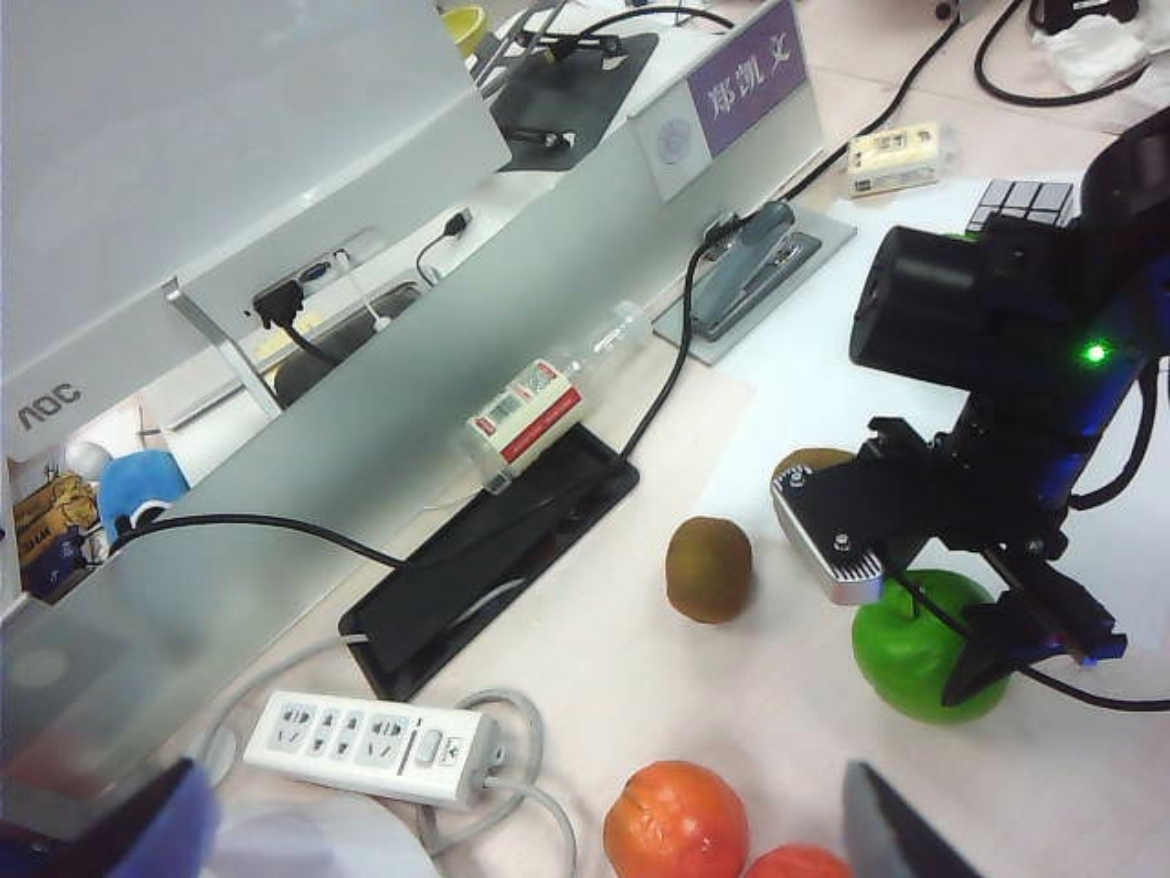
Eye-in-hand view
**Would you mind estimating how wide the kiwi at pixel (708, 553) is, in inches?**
roughly 2 inches

